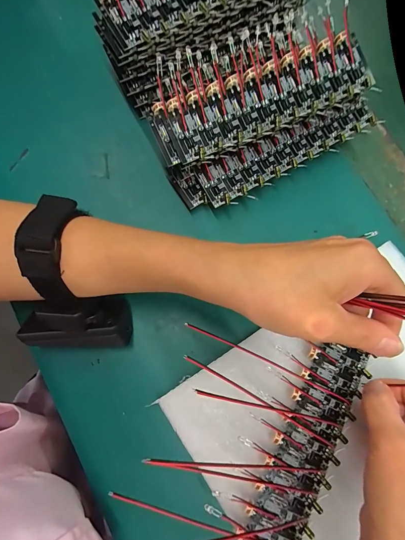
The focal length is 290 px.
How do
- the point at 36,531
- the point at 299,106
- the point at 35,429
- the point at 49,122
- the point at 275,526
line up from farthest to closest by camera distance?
the point at 49,122
the point at 299,106
the point at 35,429
the point at 275,526
the point at 36,531

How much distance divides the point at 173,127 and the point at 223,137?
0.037 m

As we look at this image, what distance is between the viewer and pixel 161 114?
21.7 cm

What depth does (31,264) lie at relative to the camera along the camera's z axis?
16.4cm

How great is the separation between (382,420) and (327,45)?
0.872 ft

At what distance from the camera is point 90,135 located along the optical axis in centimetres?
43.3

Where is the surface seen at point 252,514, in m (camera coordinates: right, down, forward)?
(0.032, 0.159, 0.175)

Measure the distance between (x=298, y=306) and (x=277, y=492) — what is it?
5.46 inches

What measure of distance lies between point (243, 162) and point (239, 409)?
0.191 m

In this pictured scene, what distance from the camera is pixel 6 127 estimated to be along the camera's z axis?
1.257 ft

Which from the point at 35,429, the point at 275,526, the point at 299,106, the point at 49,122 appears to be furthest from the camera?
the point at 49,122

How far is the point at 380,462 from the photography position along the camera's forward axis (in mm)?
144

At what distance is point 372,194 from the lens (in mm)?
252

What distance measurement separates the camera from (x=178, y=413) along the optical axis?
198 millimetres

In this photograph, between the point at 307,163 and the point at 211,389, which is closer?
the point at 211,389

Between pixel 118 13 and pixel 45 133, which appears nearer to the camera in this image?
pixel 118 13

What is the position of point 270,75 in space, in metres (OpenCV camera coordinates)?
(0.051, -0.145, 0.226)

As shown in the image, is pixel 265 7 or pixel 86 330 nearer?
pixel 86 330

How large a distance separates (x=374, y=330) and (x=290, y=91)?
7.31 inches

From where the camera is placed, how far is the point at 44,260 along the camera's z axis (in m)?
0.161

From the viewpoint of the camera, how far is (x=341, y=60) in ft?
0.762

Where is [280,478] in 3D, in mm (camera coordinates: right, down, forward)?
(53, 142, 183)

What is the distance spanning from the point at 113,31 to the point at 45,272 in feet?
0.601
